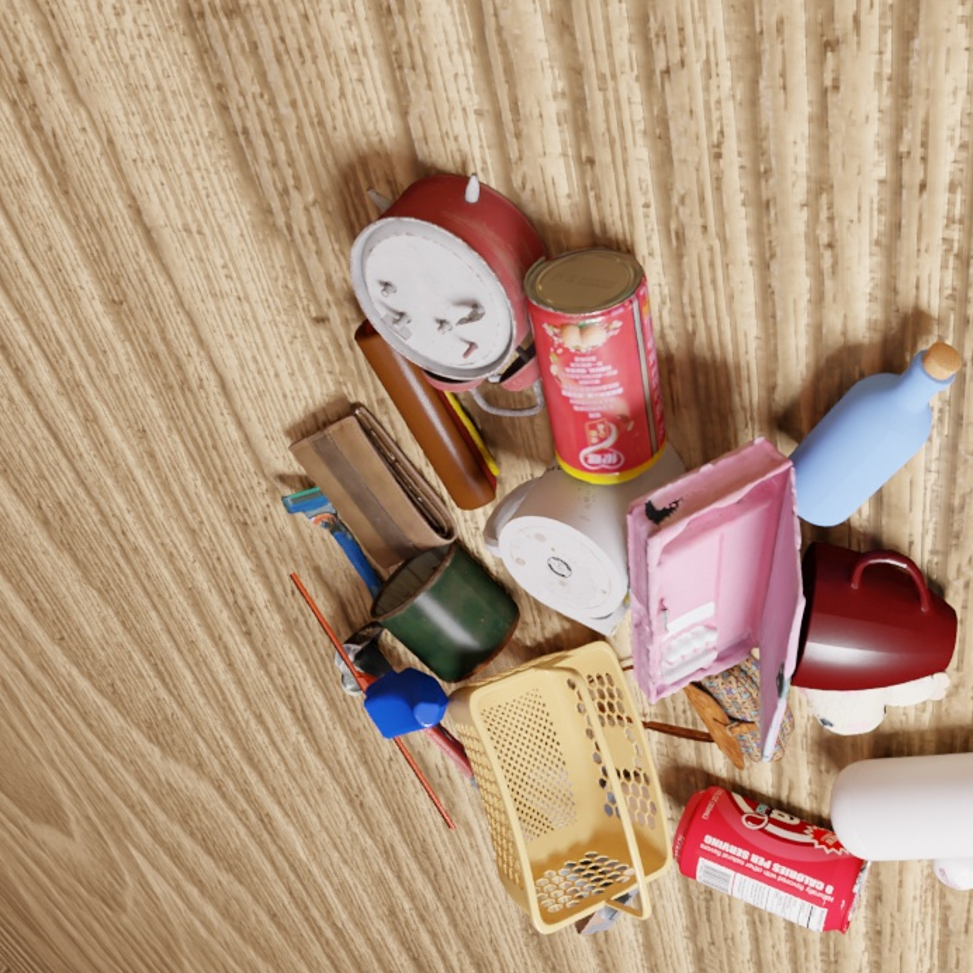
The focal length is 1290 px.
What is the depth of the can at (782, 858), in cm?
100.3
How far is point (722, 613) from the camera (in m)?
0.702
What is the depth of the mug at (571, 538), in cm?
80.6
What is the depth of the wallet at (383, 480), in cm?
95.3
